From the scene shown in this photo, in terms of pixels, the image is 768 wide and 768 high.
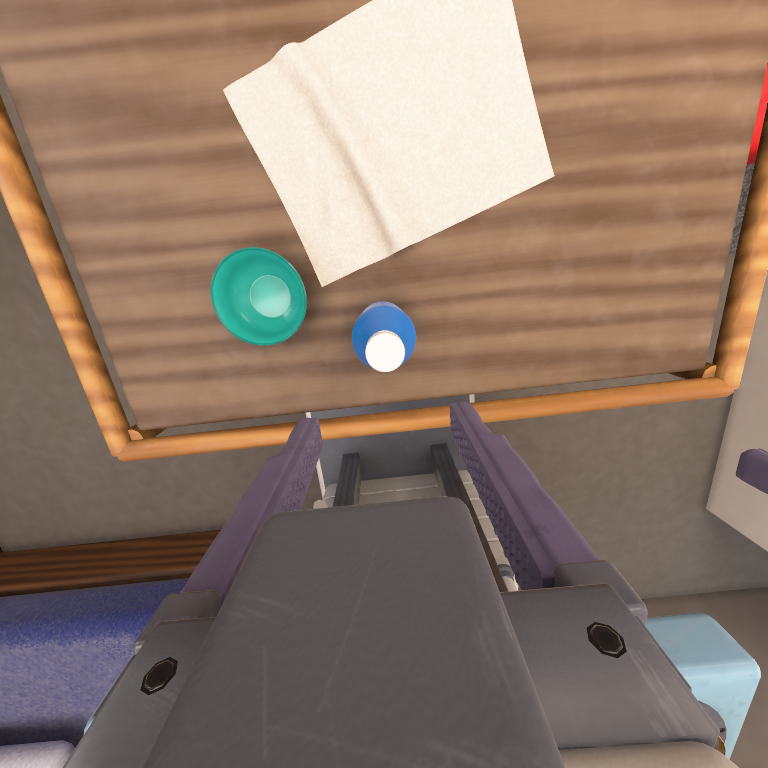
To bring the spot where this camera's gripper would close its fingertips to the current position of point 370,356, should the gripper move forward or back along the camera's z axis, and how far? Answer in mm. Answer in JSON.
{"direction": "forward", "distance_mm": 106}

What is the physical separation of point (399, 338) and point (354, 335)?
75 millimetres

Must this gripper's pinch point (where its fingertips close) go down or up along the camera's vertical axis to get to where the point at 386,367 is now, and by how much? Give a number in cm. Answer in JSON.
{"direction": "up", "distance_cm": 3.6}

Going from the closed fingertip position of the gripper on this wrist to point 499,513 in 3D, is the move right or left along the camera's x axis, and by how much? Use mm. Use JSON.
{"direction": "right", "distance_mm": 33}

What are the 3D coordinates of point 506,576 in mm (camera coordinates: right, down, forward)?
(275, 432, 718)

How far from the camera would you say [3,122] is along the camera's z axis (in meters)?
0.396

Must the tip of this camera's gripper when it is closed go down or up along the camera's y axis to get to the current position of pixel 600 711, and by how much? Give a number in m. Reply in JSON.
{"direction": "down", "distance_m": 0.019}

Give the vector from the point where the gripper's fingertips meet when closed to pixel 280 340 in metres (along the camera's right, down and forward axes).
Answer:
(-0.141, -0.080, 0.266)

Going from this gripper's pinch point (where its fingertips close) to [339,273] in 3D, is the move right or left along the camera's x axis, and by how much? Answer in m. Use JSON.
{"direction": "left", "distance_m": 0.064}

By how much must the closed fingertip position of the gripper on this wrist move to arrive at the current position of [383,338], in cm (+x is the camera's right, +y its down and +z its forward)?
(-0.1, -6.0, 10.2)

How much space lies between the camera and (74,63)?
1.254 ft

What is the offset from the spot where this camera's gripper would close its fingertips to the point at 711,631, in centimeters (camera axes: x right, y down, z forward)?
(27.5, 18.7, 10.2)

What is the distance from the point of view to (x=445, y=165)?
1.380 feet

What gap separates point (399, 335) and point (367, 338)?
0.031m

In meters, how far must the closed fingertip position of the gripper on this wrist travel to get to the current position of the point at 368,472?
0.991

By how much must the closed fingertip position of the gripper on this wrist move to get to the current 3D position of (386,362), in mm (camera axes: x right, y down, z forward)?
(2, -40, 107)

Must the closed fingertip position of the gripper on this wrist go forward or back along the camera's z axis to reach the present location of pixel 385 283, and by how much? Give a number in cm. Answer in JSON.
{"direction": "forward", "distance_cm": 29.8}

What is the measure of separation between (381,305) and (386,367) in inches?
3.90

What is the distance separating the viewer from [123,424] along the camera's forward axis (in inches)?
20.59

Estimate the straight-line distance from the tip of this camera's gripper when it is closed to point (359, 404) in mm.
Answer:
359
